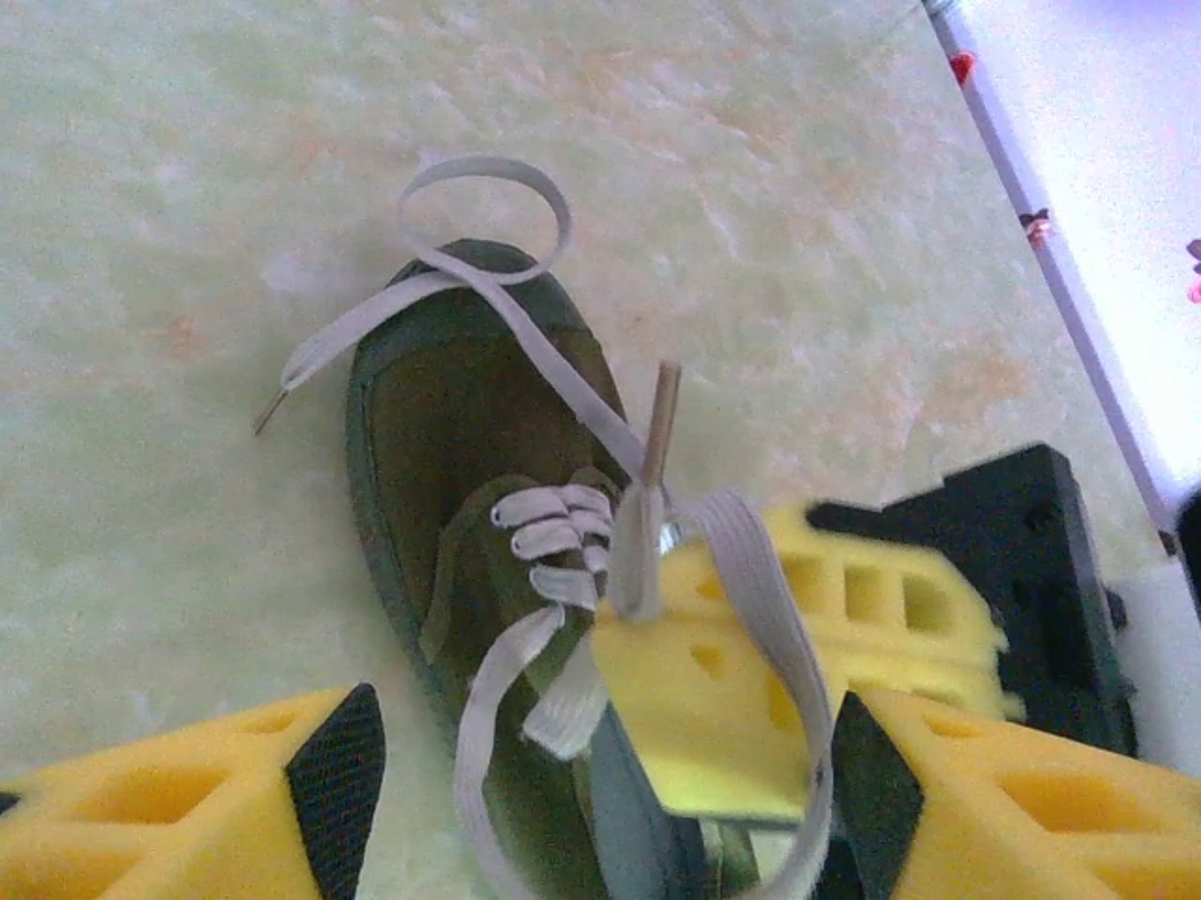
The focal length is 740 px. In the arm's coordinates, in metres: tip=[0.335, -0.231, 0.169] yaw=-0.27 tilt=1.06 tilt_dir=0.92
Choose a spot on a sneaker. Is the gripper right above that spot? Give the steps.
Sneaker: pixel (441, 452)
Spot straight below the gripper: (315, 735)
Offset right in the picture ≈ 0.014 m
Offset up in the picture ≈ 0.080 m
Picture right, in the arm's axes = (cos(yaw), sin(yaw)) = (cos(-0.27), sin(-0.27)) = (0.964, -0.267)
Picture up, in the arm's axes = (-sin(yaw), cos(yaw)) = (0.267, 0.964)
Move = offset right × picture right + offset up × picture up = 0.014 × (0.964, -0.267) + 0.080 × (0.267, 0.964) = (0.035, 0.073) m
Target = tip + move = (0.335, -0.231) + (0.035, 0.073) = (0.370, -0.158) m
Length of the move = √(0.035² + 0.073²) = 0.081 m
Lined up (within 0.02 m)? 0.081 ≥ 0.02, so no
